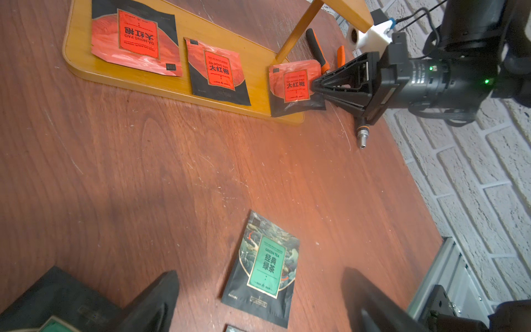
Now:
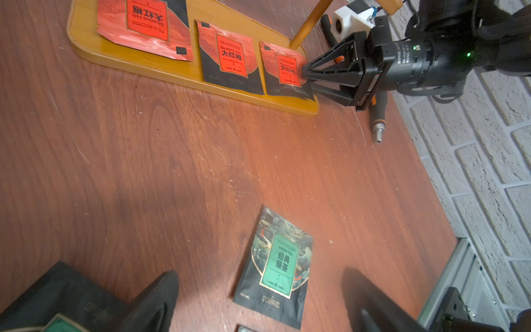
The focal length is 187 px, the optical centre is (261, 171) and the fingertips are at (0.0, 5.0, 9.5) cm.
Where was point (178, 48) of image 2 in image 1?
[168, 64]
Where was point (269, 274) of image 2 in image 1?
[257, 275]
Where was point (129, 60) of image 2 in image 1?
[121, 77]
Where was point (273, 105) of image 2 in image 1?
[259, 115]
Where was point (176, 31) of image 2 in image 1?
[165, 49]
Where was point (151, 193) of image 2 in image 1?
[142, 200]
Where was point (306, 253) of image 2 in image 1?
[293, 254]
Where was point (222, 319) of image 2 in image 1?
[210, 319]
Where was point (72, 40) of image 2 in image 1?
[67, 60]
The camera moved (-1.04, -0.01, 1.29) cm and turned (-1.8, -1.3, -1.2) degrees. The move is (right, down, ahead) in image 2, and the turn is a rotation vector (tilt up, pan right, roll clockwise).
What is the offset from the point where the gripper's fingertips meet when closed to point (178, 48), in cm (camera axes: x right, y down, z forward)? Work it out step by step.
In image 1: (168, 64)
Lens distortion: small
Without the rotation = (168, 64) rotated by (1.8, 1.3, 1.2) degrees = (174, 55)
Parallax in y = 55 - 48 = 7 px, too small to triangulate
Depth ~ 19.8 cm
Right of the camera ~ -8.8 cm
Down from the camera ~ -12.3 cm
From the fingertips = (right, down, depth) - fingertips = (-8.8, -12.3, 19.8) - (0.0, 5.0, 9.5) = (-8.8, -17.3, 10.3) cm
Between the fingers? no
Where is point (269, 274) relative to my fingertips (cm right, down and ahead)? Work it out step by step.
In image 1: (257, 275)
Lens distortion: small
Without the rotation = (257, 275) rotated by (1.8, 1.3, 1.2) degrees = (259, 267)
Parallax in x = 259 - 269 = -10 px
Pixels from centre = 259 - 261 = -2 px
Depth = (focal length * move right - pixels from centre * move ahead) / parallax = (187 * (-1.04) - (-2) * 1.29) / (-10) = (-194.48 - (-2.58)) / (-10) = -191.9 / (-10) = 19.2 cm
Right of the camera ~ 0.9 cm
Down from the camera ~ 10.0 cm
From the fingertips = (right, down, depth) - fingertips = (0.9, 10.0, 19.2) - (0.0, 5.0, 9.5) = (0.9, 5.0, 9.7) cm
Between the fingers? no
